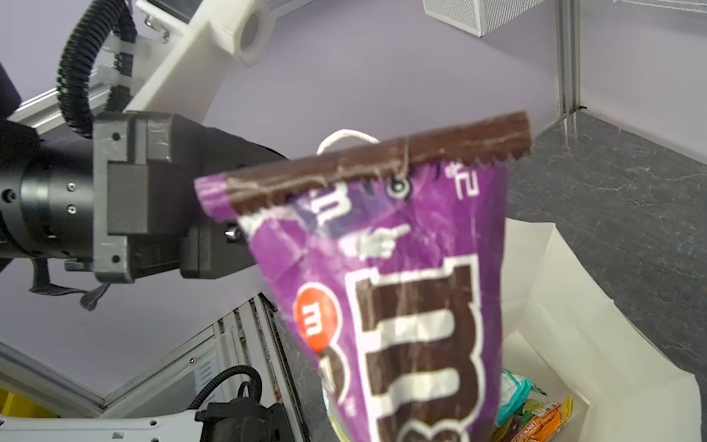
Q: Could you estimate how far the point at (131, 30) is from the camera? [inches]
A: Approximately 7.5 inches
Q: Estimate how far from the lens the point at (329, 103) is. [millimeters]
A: Approximately 612 millimeters
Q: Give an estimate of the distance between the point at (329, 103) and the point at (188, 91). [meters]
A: Approximately 0.430 meters
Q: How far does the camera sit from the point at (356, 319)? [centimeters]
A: Approximately 6.4 centimeters
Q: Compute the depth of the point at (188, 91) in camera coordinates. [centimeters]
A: Approximately 19.8 centimeters
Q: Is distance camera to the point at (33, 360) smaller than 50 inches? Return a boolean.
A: True
